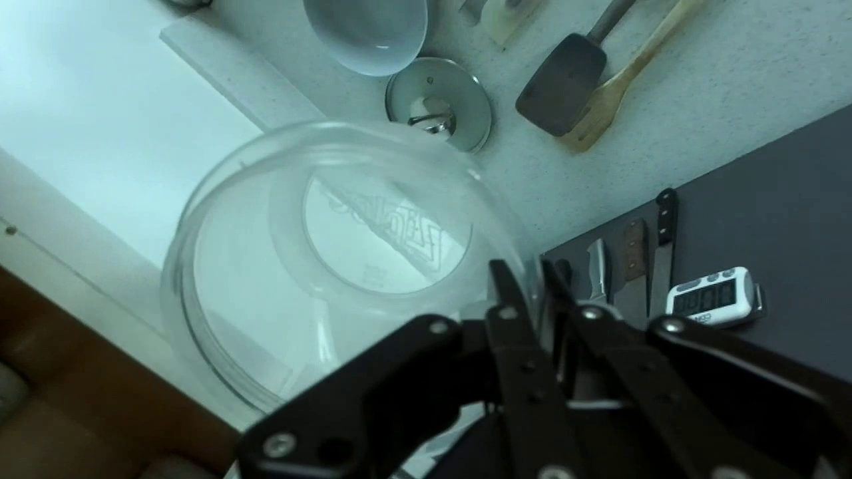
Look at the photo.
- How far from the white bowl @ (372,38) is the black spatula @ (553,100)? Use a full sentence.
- A straight line from the black spatula @ (553,100) to the white bowl @ (372,38) would be 266 mm long.
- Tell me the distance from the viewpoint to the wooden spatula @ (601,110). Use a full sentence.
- Along the camera's viewing axis, the wooden spatula @ (601,110) is 636 mm out.
